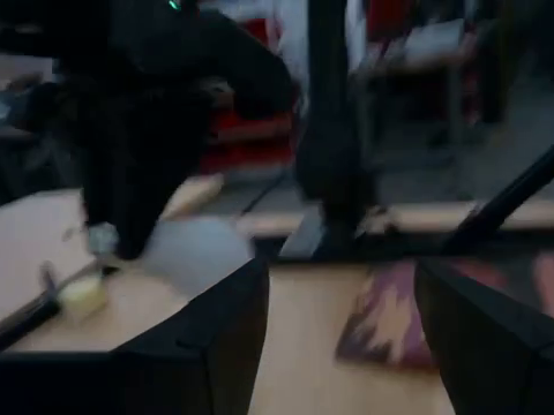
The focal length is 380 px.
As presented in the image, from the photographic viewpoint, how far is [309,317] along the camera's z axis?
396mm

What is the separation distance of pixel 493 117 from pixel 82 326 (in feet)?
12.569

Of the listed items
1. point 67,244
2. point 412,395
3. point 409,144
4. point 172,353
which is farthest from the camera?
point 409,144

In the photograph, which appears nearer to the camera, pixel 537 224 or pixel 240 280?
pixel 240 280

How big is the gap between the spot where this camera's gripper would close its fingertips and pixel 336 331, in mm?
280

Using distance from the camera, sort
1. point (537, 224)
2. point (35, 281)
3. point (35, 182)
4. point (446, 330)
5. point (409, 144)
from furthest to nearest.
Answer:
point (35, 182)
point (409, 144)
point (35, 281)
point (537, 224)
point (446, 330)

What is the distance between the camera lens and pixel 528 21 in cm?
375.5

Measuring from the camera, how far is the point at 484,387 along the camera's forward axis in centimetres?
7.2

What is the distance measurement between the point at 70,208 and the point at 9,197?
2.855 metres

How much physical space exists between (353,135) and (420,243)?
0.156 metres

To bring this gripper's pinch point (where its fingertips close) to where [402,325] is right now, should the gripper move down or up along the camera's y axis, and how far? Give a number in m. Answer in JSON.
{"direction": "down", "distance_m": 0.089}

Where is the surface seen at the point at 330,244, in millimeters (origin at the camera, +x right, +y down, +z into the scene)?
(71, 49, 486)

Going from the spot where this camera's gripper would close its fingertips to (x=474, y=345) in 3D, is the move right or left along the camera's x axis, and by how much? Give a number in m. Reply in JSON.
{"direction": "right", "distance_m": 0.021}

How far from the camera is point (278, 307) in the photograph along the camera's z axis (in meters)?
0.427

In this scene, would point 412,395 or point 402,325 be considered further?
point 402,325

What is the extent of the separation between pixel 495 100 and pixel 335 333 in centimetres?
373.2

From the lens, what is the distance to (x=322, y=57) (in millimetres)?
438

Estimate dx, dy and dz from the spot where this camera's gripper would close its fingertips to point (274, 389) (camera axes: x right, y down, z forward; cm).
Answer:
(-2.3, 13.4, 20.8)

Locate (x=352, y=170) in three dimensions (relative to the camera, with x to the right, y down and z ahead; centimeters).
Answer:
(9.0, -4.4, 43.7)

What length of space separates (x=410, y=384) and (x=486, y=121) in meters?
3.788

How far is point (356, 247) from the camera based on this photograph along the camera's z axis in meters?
0.473

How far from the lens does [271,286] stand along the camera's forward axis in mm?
474

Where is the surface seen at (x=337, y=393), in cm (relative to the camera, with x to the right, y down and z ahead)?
(4.9, 15.0, 29.5)

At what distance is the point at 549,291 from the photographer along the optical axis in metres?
0.309

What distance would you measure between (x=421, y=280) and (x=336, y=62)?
38.7 cm

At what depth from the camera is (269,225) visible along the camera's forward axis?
2.079 ft

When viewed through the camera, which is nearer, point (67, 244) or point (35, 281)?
point (35, 281)
